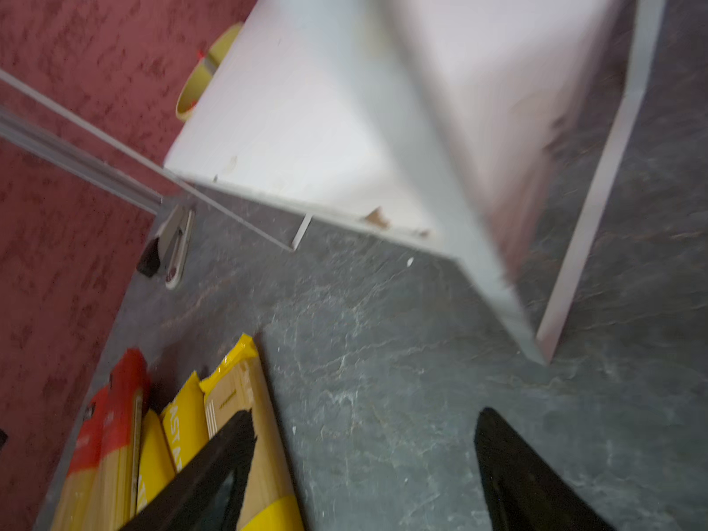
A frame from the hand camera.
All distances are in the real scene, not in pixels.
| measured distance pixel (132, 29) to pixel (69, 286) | 0.49 metres. |
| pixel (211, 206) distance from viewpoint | 0.57 metres. |
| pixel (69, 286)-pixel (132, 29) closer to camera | Pixel (132, 29). |
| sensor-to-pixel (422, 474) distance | 0.21 metres. |
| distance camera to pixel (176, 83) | 0.49 metres. |
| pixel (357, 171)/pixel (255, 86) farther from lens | Pixel (255, 86). |
